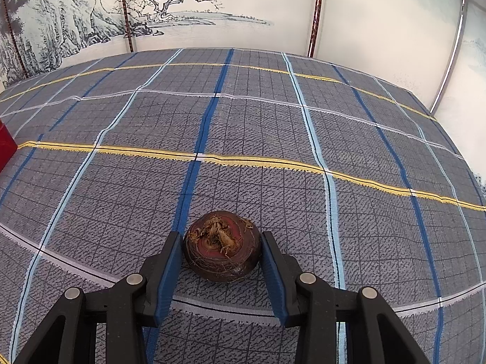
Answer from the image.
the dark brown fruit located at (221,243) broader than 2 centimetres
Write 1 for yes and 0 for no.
1

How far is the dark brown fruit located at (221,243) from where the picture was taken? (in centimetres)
I'd estimate 10.2 centimetres.

